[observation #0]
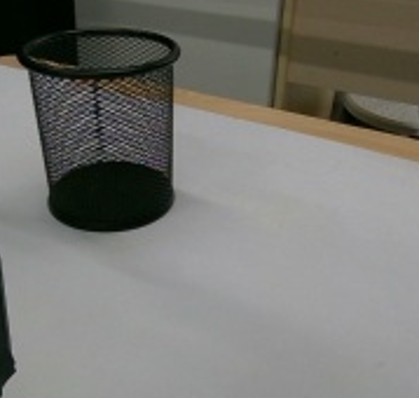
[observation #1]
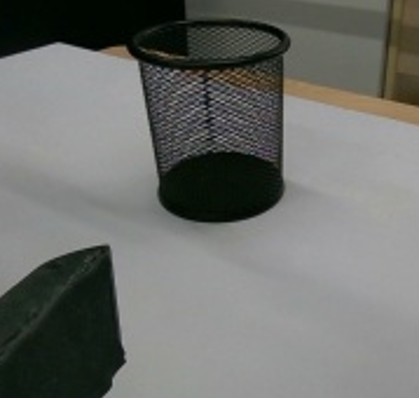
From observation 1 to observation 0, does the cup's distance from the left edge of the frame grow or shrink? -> shrink
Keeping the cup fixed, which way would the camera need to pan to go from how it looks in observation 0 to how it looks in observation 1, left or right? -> left
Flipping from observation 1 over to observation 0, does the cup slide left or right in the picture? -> left
